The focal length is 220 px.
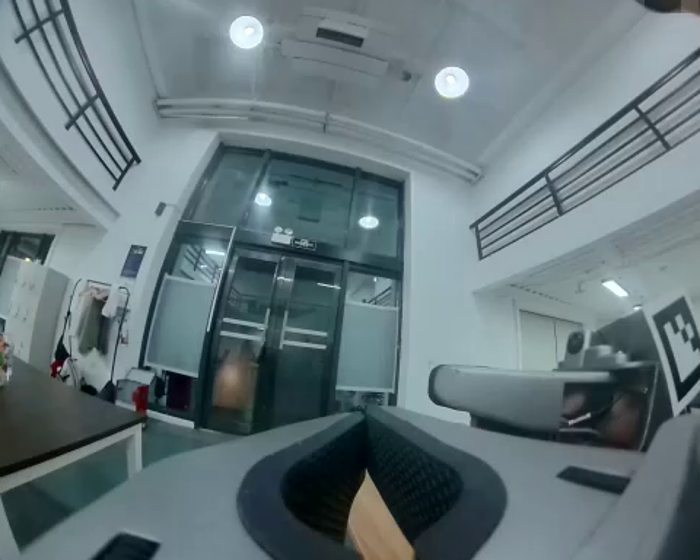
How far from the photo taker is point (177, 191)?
2.520m

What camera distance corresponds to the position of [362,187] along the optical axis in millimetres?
3661

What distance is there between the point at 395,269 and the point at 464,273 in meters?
1.114

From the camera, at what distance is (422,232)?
323.1cm

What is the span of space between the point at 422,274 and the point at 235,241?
8.379 ft

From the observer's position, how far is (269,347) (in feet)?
8.133

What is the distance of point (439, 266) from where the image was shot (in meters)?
3.113

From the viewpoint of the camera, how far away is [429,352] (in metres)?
2.665

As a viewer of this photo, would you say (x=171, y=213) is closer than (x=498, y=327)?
Yes

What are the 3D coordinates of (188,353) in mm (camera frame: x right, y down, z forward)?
(-1975, 851, 2269)

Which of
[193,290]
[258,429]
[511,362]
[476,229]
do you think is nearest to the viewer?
[258,429]

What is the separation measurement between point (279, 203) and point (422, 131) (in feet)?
9.222

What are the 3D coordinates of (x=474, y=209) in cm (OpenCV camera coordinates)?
(224.5, -133.3, 362.8)

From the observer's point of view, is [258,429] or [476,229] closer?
[258,429]

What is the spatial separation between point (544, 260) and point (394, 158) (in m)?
2.813

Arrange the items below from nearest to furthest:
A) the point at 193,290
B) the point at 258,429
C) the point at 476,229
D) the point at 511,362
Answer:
the point at 258,429 < the point at 193,290 < the point at 511,362 < the point at 476,229

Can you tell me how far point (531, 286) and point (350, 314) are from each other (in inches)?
125.44

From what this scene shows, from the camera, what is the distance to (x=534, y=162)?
94.07 inches

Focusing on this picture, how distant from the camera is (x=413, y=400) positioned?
242.2cm

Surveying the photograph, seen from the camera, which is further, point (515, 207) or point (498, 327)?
point (498, 327)

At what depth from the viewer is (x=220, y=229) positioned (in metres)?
2.740

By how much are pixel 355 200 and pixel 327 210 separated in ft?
1.645

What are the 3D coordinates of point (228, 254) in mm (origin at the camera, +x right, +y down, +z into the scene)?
(-1549, -346, 2643)
